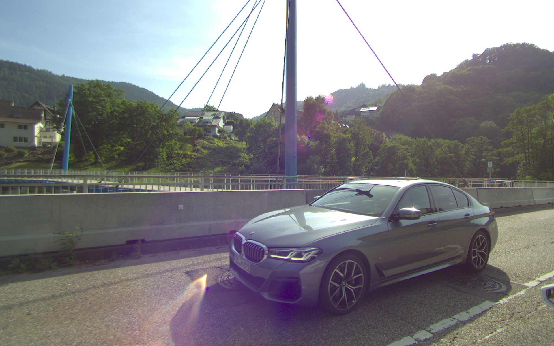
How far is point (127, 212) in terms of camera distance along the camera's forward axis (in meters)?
5.27

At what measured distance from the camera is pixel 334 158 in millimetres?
70544

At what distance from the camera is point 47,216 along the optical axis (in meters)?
4.67

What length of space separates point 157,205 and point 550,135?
64732 mm

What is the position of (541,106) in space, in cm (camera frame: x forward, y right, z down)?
(4242, 3917, -979)

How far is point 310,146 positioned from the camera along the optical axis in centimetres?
6102

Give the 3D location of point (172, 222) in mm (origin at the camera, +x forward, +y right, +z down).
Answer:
(5666, -2120, 911)

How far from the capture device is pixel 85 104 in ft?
191

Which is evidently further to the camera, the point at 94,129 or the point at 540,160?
the point at 94,129

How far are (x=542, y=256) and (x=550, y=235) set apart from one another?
9.89 ft

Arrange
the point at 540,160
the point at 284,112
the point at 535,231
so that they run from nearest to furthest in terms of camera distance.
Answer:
the point at 535,231
the point at 284,112
the point at 540,160

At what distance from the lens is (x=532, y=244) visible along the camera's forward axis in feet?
21.5

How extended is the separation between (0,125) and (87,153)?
19839 mm

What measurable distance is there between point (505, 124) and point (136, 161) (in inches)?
2886

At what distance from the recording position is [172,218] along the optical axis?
565cm

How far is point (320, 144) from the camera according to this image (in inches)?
2607

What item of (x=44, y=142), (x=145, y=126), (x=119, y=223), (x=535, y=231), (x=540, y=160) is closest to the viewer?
(x=119, y=223)

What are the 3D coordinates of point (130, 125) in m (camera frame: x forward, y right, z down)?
(59.68, -31.25, -10.06)

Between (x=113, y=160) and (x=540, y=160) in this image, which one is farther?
(x=113, y=160)

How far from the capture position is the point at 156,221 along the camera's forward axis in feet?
18.2

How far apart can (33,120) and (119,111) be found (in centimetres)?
2452

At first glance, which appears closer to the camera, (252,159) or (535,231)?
(535,231)

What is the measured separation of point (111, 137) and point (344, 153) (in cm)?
5381
